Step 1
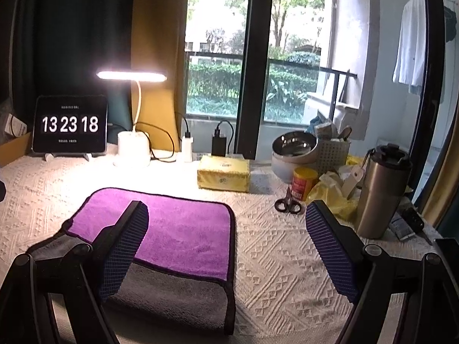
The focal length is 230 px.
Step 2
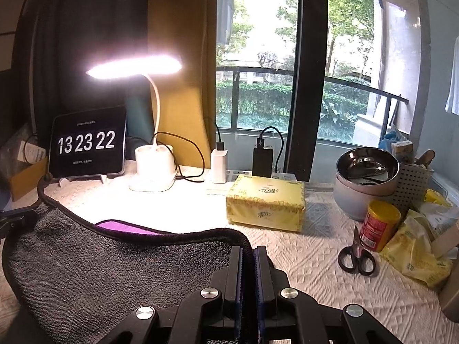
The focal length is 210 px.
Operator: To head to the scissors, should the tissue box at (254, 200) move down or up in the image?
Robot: down
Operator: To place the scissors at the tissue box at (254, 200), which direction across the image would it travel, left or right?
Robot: left
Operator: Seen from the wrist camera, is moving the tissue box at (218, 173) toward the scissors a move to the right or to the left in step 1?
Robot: right
